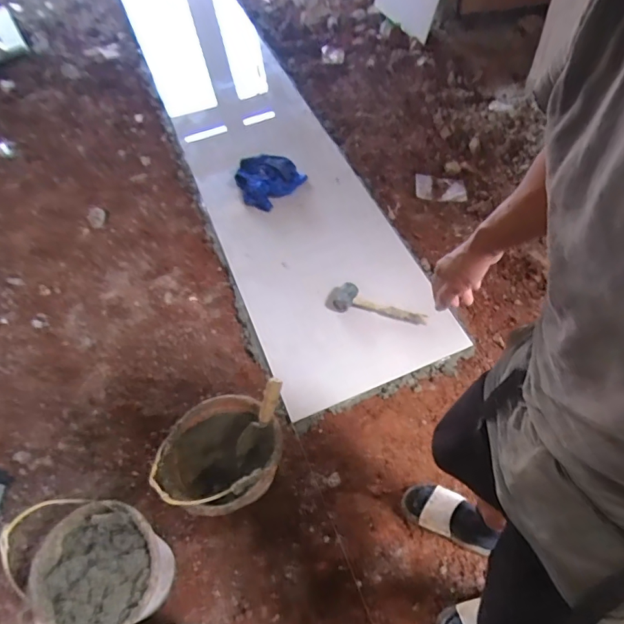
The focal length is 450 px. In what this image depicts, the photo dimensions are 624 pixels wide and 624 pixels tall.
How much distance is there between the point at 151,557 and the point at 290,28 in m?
2.612

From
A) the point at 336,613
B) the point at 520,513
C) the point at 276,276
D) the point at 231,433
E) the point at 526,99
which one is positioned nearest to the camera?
the point at 520,513

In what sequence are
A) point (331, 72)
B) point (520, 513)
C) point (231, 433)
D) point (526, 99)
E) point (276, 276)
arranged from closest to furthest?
point (520, 513) < point (231, 433) < point (276, 276) < point (526, 99) < point (331, 72)

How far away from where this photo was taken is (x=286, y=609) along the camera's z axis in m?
1.035

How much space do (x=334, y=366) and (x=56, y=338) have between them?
93.7 cm

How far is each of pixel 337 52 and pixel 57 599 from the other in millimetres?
2524

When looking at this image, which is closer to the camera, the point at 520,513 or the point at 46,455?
the point at 520,513

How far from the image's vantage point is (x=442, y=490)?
1091 millimetres

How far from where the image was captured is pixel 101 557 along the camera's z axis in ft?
3.210

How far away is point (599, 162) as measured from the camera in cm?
23.5

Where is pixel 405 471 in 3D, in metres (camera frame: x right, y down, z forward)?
(0.261, 0.440, 1.185)

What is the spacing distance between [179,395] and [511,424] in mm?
1105

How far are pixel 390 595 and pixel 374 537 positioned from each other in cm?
13.2

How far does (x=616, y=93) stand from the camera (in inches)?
8.74

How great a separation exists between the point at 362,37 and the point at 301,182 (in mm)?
1170

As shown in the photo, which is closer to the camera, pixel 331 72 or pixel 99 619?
pixel 99 619

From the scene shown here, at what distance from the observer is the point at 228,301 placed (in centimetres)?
160.0

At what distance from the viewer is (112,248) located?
6.104 feet

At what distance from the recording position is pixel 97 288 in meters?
1.722

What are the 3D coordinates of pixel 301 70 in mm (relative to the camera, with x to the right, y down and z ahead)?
(-38, -1190, 2333)

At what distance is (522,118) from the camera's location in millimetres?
1850

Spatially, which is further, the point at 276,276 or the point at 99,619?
the point at 276,276

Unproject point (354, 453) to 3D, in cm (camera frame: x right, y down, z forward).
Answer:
(12.4, 39.8, 122.9)
